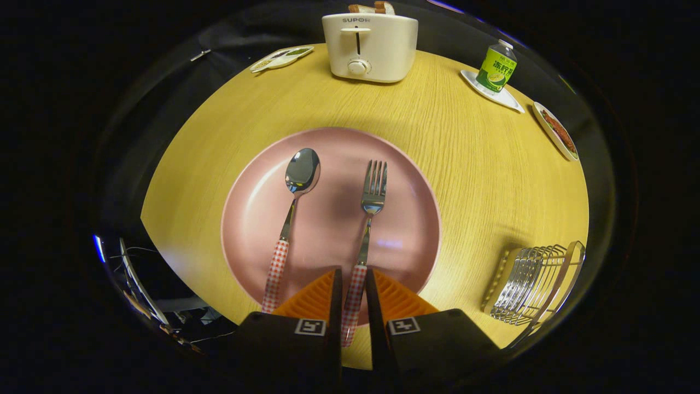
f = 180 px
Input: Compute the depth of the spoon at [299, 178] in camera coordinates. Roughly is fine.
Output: 17 centimetres
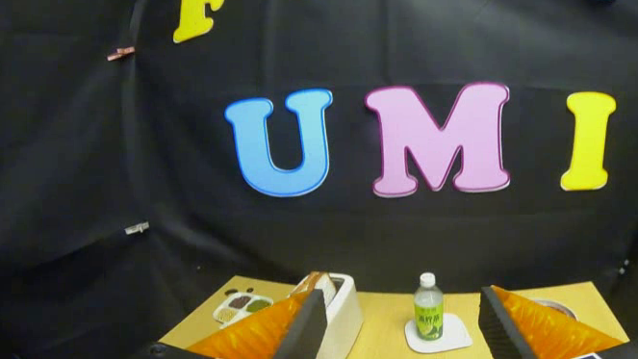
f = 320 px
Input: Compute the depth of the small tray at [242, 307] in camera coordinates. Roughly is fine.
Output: 88 centimetres
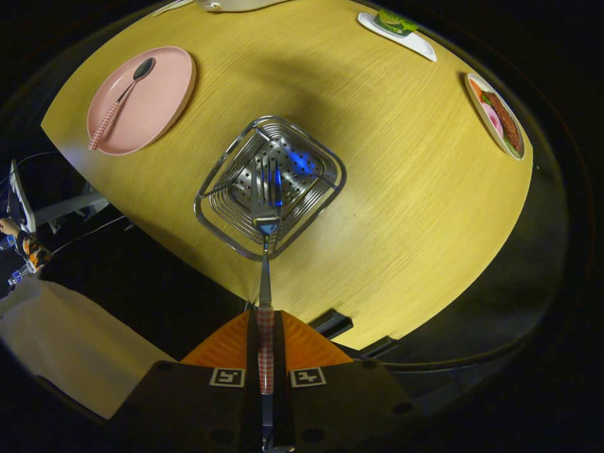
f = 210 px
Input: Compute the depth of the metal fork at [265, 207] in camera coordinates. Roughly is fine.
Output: 17 centimetres
